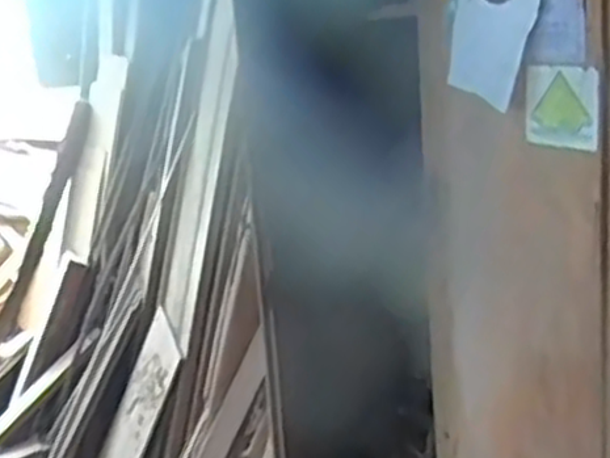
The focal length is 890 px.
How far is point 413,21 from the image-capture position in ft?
4.625

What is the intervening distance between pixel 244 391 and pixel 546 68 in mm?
1351

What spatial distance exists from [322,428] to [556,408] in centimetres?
81.9

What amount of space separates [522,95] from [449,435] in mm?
595

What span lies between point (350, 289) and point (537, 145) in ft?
2.852

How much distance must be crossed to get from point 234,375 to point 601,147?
135.9 cm

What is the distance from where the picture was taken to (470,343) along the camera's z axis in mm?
1304

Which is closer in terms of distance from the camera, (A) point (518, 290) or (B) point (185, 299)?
(A) point (518, 290)

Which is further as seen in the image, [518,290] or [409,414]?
[409,414]

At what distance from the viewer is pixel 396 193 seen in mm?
1708

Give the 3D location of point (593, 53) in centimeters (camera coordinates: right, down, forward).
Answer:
(33.8, -20.6, 102.6)

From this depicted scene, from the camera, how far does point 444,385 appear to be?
146.0 cm

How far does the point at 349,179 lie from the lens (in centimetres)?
185.9

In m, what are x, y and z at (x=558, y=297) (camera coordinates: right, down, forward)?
(0.324, 0.087, 1.122)

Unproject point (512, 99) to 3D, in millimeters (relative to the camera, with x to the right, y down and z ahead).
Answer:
(274, -172, 1162)

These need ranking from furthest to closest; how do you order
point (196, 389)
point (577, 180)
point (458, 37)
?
point (196, 389) > point (458, 37) > point (577, 180)

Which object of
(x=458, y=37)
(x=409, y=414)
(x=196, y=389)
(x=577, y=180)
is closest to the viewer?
(x=577, y=180)

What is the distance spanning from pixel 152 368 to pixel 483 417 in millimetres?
1664

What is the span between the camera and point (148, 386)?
2.779 metres

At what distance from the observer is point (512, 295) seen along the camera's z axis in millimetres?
1172

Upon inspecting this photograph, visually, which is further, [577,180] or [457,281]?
[457,281]

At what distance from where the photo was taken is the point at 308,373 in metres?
1.909

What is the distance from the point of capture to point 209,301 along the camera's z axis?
2535 mm
